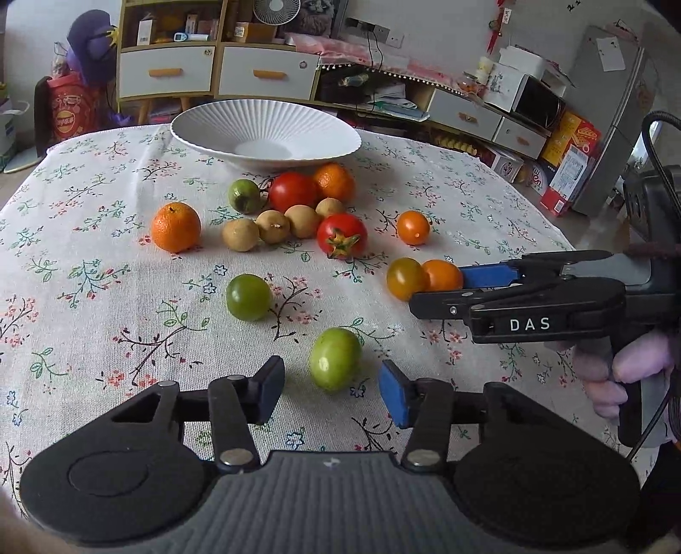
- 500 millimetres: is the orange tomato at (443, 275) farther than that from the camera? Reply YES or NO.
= NO.
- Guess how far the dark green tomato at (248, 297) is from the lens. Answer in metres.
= 0.171
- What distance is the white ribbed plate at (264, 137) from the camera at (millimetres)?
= 352
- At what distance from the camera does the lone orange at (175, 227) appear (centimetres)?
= 19.0
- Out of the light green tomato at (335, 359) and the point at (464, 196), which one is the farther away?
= point at (464, 196)
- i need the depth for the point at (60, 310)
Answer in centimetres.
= 14.8
